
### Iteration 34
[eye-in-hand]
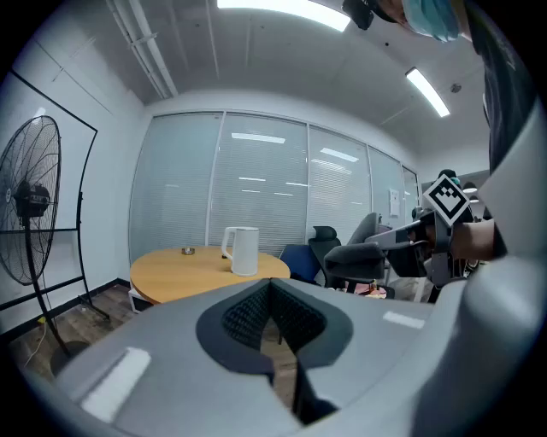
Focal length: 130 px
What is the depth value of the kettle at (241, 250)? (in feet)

Roughly 2.1 feet


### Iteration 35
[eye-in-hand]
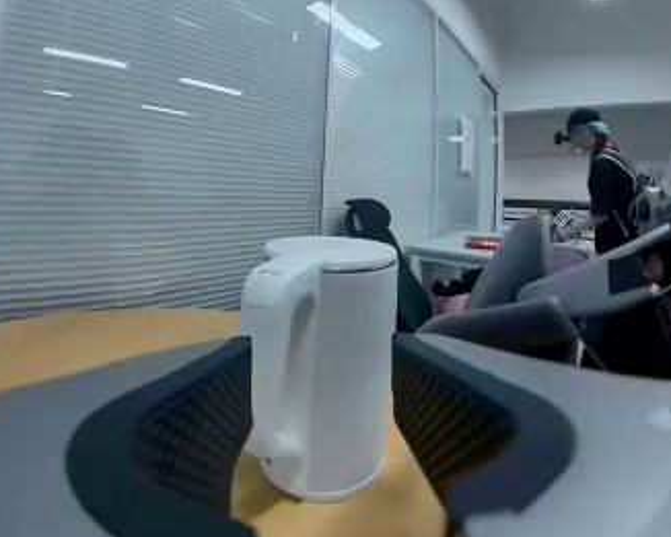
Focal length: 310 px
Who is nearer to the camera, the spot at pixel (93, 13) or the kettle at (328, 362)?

The kettle at (328, 362)

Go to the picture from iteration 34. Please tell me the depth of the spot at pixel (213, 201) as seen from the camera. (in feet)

Roughly 4.2 feet

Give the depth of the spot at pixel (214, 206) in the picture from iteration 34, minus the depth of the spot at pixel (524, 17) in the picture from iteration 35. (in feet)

-5.3 feet

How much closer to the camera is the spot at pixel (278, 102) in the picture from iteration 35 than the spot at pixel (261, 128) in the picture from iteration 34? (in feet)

1.5 feet

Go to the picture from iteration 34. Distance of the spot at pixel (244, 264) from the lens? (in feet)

Roughly 2.1 feet

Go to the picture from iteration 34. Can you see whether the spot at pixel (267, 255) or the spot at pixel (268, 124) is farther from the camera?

The spot at pixel (268, 124)

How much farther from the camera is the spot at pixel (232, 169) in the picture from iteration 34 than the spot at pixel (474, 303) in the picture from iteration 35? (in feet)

3.7 feet

